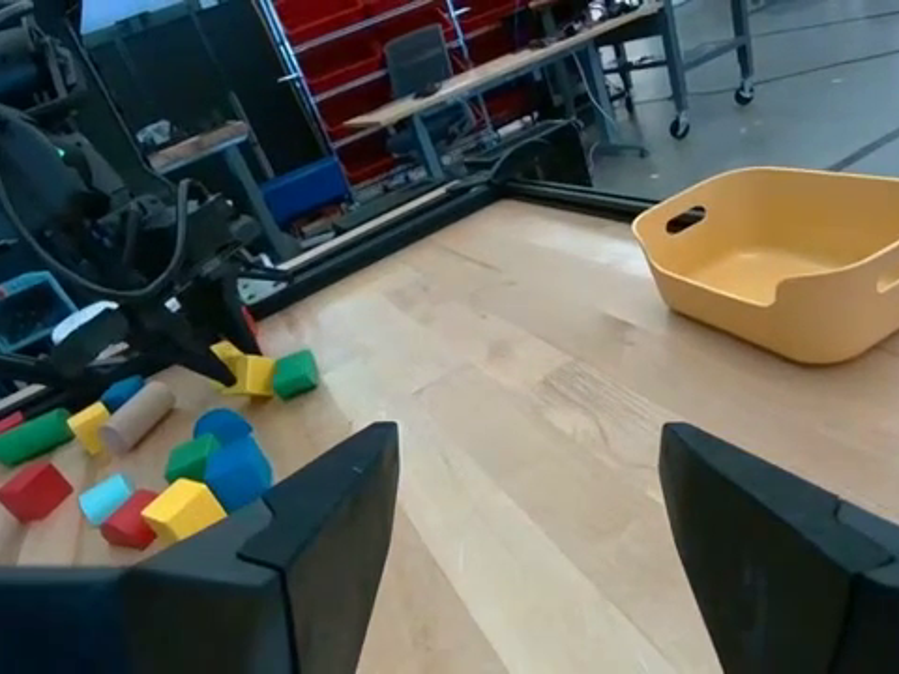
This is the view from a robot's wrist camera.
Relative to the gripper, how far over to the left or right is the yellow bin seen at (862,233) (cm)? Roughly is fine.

21 right

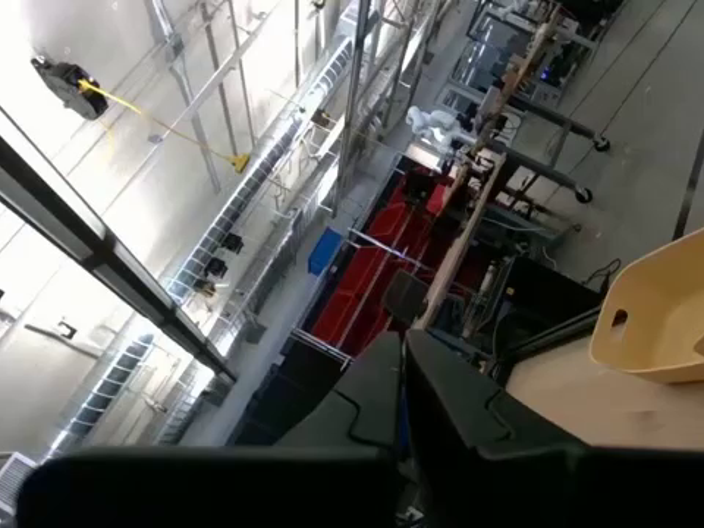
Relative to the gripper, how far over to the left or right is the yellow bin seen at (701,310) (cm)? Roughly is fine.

29 right

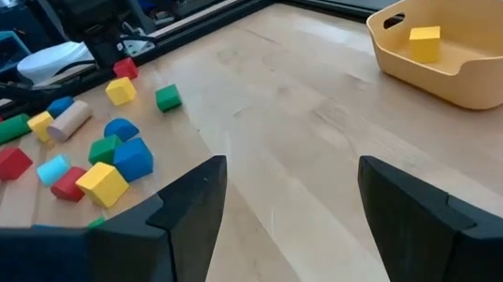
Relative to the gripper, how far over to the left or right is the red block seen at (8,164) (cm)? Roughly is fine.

33 left

